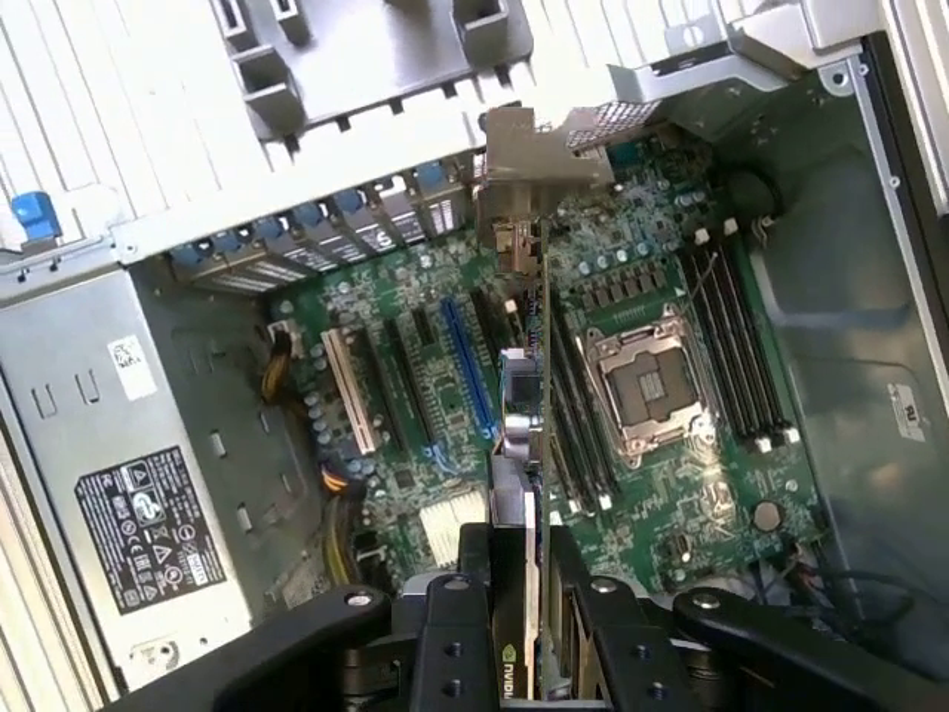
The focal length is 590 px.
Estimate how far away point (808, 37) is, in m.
0.249
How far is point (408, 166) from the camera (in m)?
0.246
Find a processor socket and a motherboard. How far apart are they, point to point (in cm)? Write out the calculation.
Processor socket: pixel (647, 378), depth ≈ 40.1 cm
Motherboard: pixel (679, 482), depth ≈ 40.7 cm
Difference across the image ≈ 7.7 cm
Depth difference = 40.7 - 40.1 = 0.6 cm
Straight-line distance = sqrt(difference across the image^2 + depth difference^2) = sqrt(7.7^2 + 0.6^2) = 7.7 cm
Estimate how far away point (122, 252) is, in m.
0.247
